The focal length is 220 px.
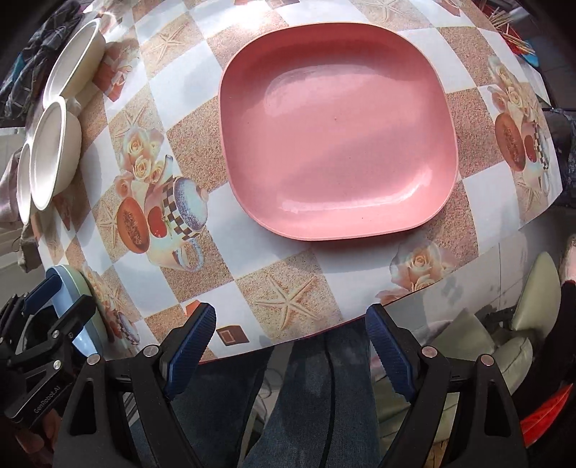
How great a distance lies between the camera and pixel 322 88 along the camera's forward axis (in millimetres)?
128

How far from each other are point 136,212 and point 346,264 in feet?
0.633

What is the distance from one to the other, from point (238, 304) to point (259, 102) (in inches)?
6.40

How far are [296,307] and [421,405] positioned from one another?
0.139 metres

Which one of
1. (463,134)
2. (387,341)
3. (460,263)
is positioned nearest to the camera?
(387,341)

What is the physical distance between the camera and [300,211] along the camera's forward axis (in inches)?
6.07

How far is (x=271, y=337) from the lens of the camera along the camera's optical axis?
191 mm

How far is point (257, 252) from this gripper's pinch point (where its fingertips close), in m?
0.058

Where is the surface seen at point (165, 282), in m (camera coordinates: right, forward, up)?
(-0.120, 0.189, -0.035)

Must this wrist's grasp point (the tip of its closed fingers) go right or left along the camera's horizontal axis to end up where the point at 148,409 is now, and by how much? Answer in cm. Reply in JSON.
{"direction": "left", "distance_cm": 4.2}

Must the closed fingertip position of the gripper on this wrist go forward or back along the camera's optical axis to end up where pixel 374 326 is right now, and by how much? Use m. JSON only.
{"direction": "back", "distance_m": 0.030}

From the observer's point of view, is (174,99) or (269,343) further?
(269,343)

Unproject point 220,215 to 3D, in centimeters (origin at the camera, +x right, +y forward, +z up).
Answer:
(-5.3, 16.5, 2.4)

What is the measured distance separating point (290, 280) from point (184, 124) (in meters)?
0.153

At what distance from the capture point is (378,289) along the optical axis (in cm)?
16.8

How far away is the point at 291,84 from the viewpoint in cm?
13.0

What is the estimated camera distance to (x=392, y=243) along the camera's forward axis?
157 mm

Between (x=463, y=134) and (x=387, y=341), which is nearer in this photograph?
(x=387, y=341)

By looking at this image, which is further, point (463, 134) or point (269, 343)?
point (269, 343)

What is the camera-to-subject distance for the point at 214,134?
14.8 cm

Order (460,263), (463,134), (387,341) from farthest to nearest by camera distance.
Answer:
1. (460,263)
2. (463,134)
3. (387,341)

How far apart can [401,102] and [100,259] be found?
340mm

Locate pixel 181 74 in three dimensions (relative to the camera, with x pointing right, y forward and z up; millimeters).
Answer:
(-92, 131, 146)

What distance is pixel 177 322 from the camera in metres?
0.201

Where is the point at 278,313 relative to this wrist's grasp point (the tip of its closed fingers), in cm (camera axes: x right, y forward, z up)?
(-1.0, 5.4, -2.1)

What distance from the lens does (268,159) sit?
0.147 metres

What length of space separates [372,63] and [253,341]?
255 mm
